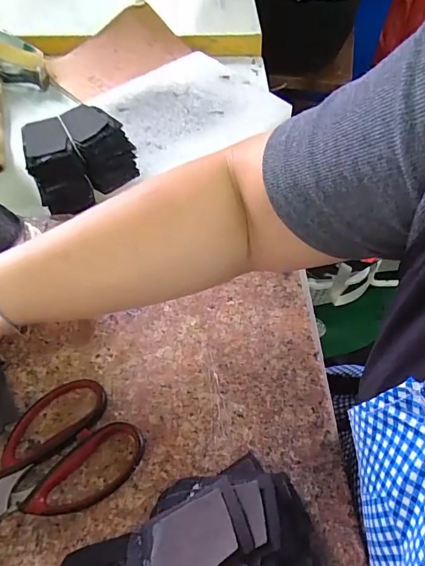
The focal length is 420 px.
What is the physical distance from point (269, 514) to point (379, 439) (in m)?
0.10

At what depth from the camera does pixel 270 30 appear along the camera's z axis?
116.1 cm

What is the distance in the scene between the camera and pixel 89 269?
0.988 ft

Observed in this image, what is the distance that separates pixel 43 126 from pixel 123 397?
313 millimetres

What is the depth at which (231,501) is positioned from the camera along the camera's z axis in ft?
0.84

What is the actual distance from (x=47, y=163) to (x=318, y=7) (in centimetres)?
95.0

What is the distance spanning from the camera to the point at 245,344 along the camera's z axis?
1.267 feet

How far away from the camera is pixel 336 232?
27.1 centimetres

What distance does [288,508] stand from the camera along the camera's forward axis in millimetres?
274

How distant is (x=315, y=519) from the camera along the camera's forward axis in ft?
0.96

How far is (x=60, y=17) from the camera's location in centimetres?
83.7

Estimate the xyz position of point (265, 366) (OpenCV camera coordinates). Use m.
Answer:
(0.049, 0.078, 0.371)

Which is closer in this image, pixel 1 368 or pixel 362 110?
pixel 362 110

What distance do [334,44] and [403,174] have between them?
1.26 meters

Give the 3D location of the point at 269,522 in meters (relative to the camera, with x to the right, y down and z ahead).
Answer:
(0.036, 0.153, 0.246)

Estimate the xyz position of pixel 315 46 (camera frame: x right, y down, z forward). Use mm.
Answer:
(300, -660, 1259)

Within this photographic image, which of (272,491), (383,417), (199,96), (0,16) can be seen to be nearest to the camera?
(383,417)

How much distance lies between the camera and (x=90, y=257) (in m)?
0.30

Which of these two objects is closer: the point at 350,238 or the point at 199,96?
the point at 350,238

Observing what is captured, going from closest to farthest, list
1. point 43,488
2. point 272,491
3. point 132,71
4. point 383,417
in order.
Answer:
1. point 383,417
2. point 272,491
3. point 43,488
4. point 132,71

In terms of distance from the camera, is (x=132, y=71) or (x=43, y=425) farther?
(x=132, y=71)

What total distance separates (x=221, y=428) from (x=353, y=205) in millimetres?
206

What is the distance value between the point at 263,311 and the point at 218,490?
0.19m
